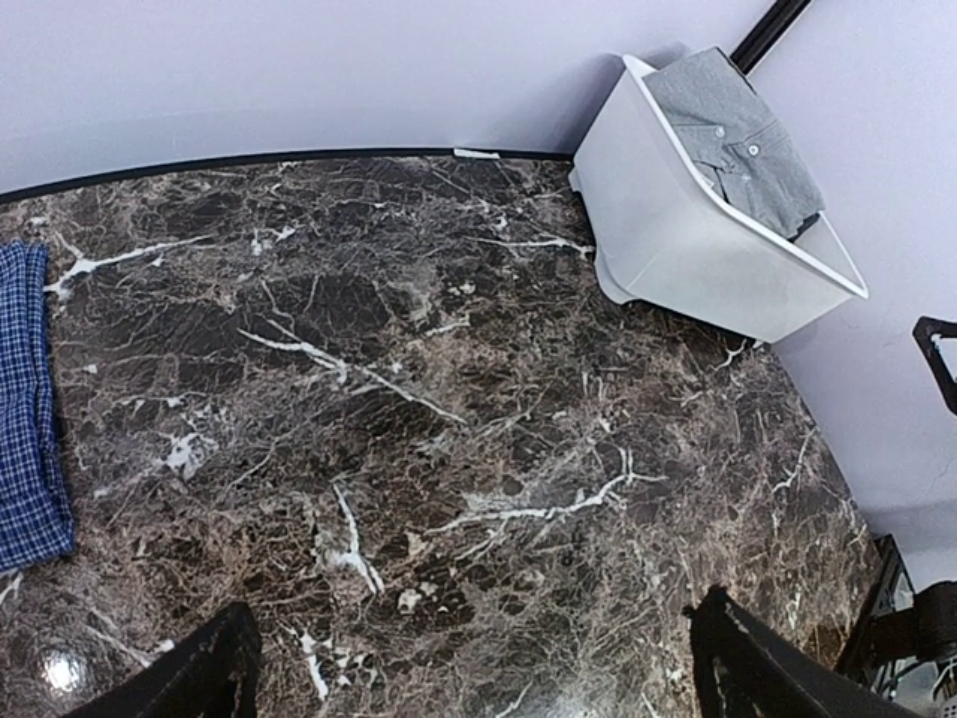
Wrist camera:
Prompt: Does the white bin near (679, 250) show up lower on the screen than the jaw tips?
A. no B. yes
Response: A

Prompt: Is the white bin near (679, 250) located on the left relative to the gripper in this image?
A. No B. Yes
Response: A

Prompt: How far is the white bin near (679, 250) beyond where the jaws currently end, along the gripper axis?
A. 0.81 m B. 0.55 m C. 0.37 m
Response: C

